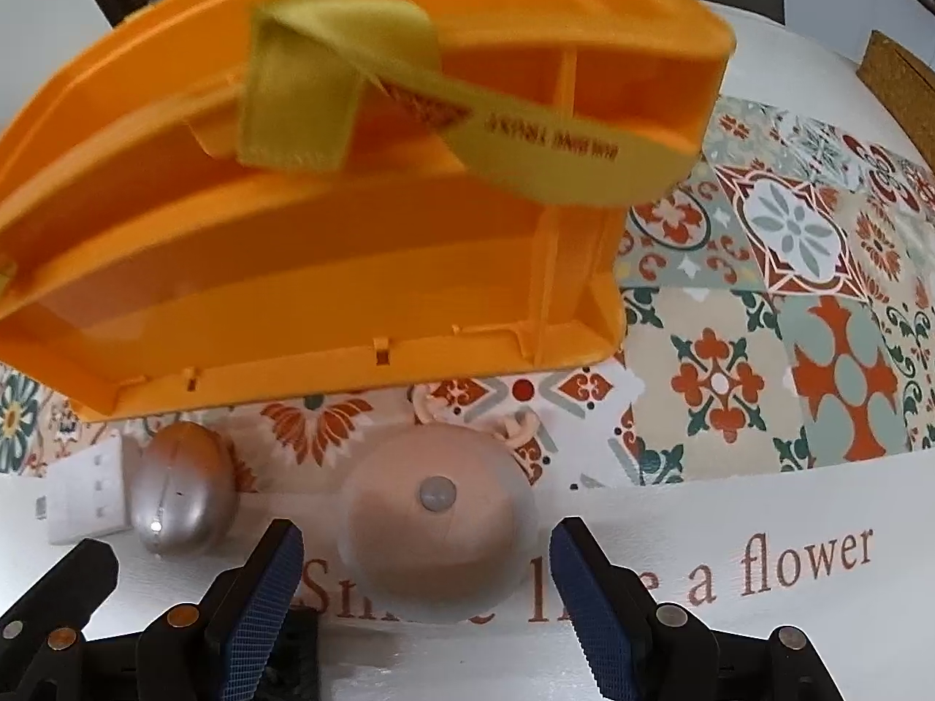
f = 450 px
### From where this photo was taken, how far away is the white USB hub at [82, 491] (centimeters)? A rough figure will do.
~19 centimeters.

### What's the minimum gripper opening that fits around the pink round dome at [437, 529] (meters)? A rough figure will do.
~0.07 meters.

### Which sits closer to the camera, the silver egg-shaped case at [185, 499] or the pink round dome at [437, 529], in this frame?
The pink round dome.

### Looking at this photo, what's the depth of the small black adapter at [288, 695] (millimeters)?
~141 millimeters.

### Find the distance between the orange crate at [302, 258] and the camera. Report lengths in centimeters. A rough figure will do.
~13 centimeters.

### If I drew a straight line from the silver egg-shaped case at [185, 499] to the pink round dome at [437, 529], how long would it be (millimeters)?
~106 millimeters.

